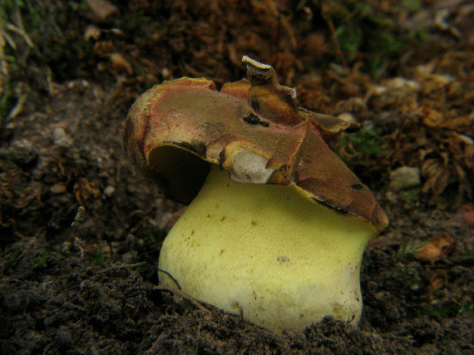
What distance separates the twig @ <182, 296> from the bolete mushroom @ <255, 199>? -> 3.7 centimeters
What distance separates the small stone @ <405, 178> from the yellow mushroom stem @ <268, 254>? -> 11.0 centimeters
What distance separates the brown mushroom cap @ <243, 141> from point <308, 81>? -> 14.8 centimeters
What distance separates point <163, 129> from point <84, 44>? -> 12.1 centimeters
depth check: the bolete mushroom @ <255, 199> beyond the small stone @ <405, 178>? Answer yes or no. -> No
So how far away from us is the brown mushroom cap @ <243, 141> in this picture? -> 13.5 centimeters
